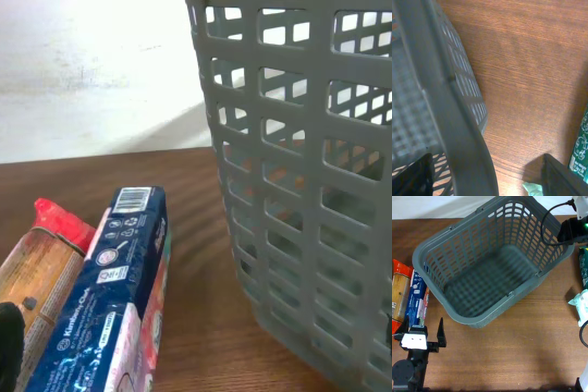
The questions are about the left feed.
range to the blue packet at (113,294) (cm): 23.6
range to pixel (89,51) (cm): 53.6
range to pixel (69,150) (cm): 62.0
